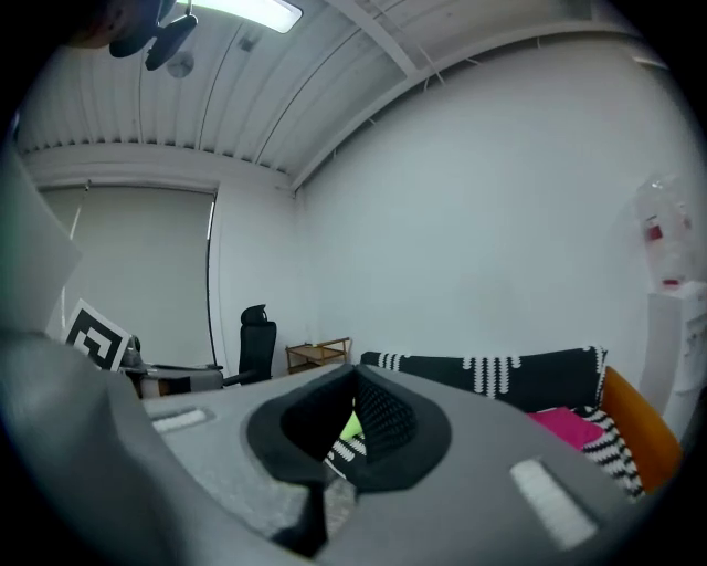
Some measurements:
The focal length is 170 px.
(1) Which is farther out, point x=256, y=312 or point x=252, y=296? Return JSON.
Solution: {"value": "point x=252, y=296"}
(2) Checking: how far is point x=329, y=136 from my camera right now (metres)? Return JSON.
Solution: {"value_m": 1.45}
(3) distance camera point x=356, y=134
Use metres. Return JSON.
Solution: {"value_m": 1.41}
